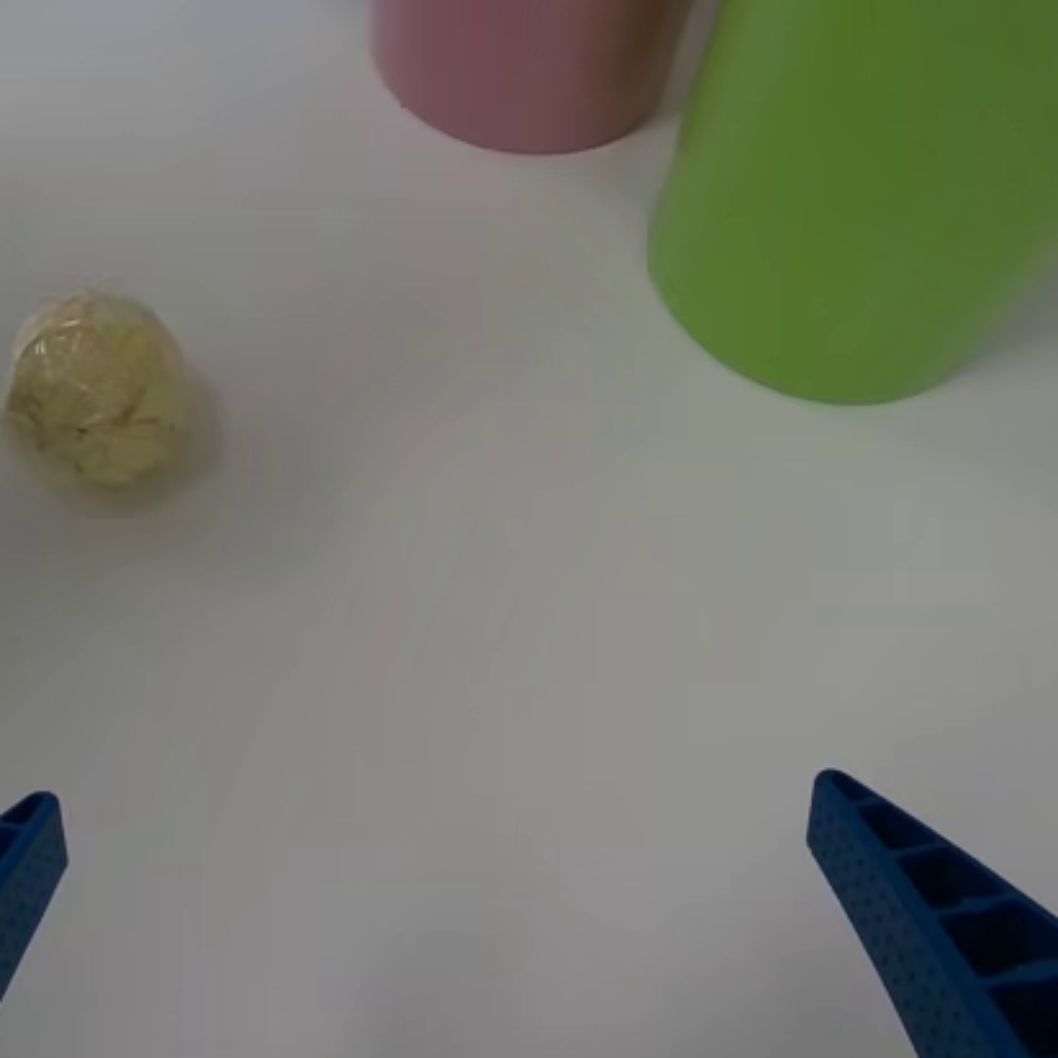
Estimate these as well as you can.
gripper opening for the trash:
6 cm
